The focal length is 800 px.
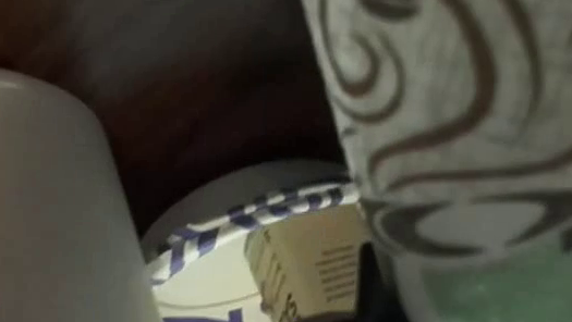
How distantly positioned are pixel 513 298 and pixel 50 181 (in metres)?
0.15

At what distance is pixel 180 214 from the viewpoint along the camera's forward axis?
295 mm

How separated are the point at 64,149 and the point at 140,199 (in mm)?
78

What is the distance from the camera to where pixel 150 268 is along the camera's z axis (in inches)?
10.50

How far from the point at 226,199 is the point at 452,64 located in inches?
7.85

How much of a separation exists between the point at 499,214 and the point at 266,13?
16.6 centimetres

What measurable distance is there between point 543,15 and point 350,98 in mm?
29

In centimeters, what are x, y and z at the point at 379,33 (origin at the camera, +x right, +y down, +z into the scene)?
(1.1, -1.6, 9.6)

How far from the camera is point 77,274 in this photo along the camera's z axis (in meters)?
0.21

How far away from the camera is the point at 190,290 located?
337mm

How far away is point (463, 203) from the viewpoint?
10.7cm

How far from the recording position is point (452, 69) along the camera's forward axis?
95mm

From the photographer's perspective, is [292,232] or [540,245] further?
[292,232]

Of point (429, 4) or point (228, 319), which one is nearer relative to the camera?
point (429, 4)

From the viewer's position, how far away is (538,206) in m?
0.10

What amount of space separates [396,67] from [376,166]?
0.061 feet

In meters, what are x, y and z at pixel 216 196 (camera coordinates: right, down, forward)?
(-0.024, 0.013, 0.295)

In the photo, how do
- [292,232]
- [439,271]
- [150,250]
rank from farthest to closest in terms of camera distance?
[292,232] → [150,250] → [439,271]

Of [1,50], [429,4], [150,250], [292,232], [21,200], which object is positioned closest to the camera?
[429,4]

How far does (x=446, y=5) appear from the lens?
0.09 m

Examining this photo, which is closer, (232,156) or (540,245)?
(540,245)

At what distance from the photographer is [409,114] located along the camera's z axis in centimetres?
10.2

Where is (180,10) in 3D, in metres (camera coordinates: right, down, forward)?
(-0.031, -0.045, 0.247)
